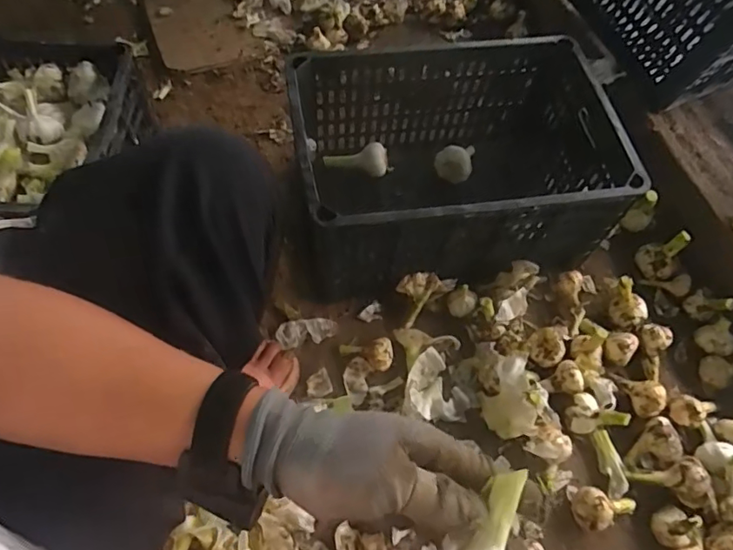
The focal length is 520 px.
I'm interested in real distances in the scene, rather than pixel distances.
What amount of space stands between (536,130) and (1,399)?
87.5cm

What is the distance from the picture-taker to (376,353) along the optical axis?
749mm

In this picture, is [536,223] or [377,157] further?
[377,157]

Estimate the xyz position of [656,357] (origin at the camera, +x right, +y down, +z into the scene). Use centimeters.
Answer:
(44.5, 12.6, 79.7)

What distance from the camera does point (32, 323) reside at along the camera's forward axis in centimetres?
28.9

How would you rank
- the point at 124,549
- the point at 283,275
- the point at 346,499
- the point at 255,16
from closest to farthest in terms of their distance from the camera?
the point at 346,499
the point at 124,549
the point at 283,275
the point at 255,16

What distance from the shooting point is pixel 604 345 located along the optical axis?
79.7 cm

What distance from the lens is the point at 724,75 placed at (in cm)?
97.8

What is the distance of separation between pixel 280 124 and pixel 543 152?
1.598 ft

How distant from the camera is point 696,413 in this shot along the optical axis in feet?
2.464

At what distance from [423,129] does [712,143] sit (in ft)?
1.701

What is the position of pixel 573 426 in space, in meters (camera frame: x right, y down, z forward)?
(0.292, 0.214, 0.733)

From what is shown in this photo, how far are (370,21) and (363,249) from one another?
0.726 meters

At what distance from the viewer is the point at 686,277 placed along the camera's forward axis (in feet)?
2.862

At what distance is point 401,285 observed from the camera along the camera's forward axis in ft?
2.654

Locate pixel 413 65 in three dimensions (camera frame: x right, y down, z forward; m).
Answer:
(0.074, -0.331, 0.821)

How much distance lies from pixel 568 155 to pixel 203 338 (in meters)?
0.722

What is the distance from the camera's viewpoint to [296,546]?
0.627 m

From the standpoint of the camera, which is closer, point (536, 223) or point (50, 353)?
point (50, 353)

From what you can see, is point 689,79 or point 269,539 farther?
point 689,79

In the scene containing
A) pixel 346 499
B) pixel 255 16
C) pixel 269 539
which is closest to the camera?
pixel 346 499

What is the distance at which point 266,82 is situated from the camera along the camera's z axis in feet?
3.448

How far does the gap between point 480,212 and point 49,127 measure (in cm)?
57.3
